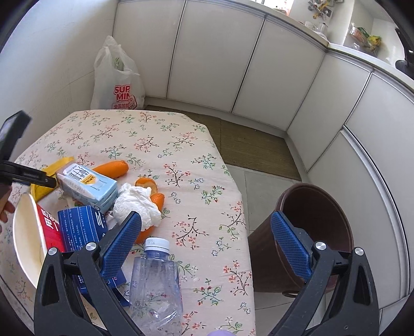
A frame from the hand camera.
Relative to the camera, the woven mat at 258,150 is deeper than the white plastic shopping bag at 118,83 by 28 centimetres.
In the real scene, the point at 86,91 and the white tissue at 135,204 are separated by 79 centimetres, point to point.
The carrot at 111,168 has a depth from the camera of 25 centimetres.
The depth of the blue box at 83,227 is 14 centimetres.
